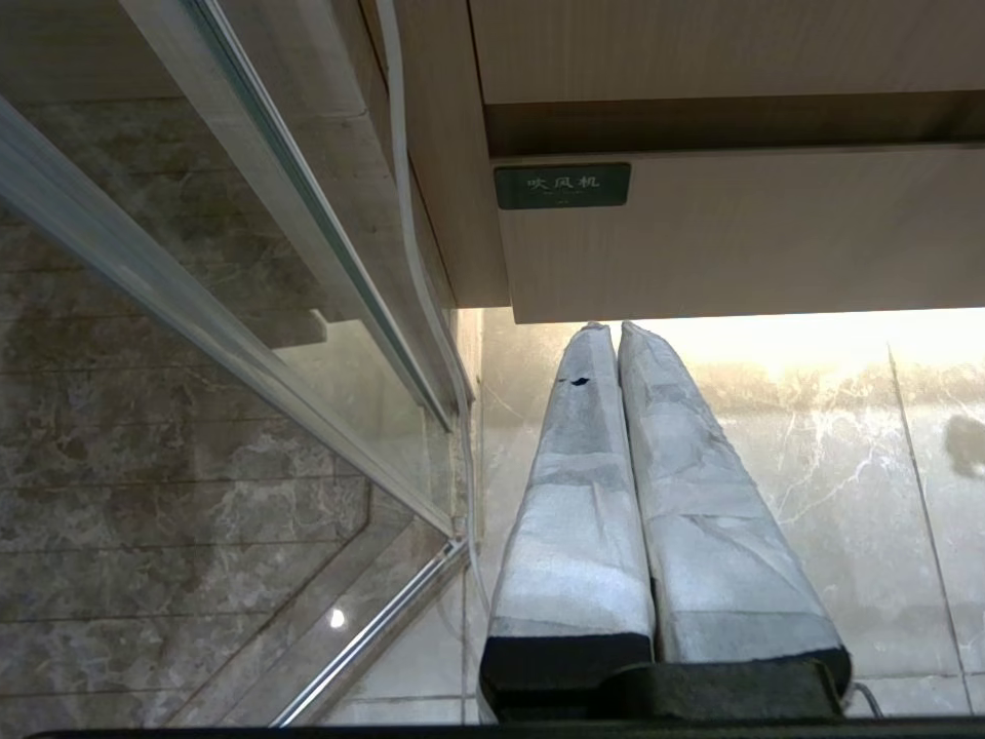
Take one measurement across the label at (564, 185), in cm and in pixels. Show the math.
Actual size ≈ 9.5 cm
Opposite edges: (496, 188), (629, 184)
Size in the image = √((629 − 496)² + (188 − 184)²) = 133 px
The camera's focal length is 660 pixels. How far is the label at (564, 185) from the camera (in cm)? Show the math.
Distance = focal length × actual size ÷ size in the image = 660 × 9.5 ÷ 133 = 47.1 cm
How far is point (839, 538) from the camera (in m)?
0.724
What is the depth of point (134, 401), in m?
0.767
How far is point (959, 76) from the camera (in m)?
0.390
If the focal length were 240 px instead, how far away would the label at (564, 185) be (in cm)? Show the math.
Distance = focal length × actual size ÷ size in the image = 240 × 9.5 ÷ 133 = 17.1 cm
